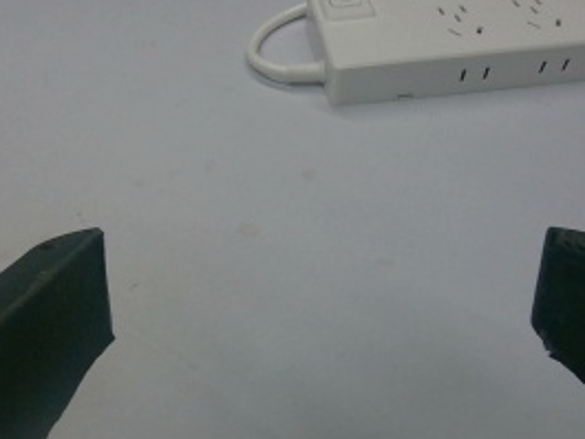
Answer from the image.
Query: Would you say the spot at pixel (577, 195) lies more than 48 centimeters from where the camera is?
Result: Nope.
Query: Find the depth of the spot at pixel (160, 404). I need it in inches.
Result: 6.4 inches.
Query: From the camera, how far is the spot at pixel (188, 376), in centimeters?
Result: 16.8 centimeters.
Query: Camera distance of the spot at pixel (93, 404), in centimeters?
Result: 16.1 centimeters.
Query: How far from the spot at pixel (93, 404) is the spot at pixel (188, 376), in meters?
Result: 0.033 meters.
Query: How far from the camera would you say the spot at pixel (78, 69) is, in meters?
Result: 0.291 meters.
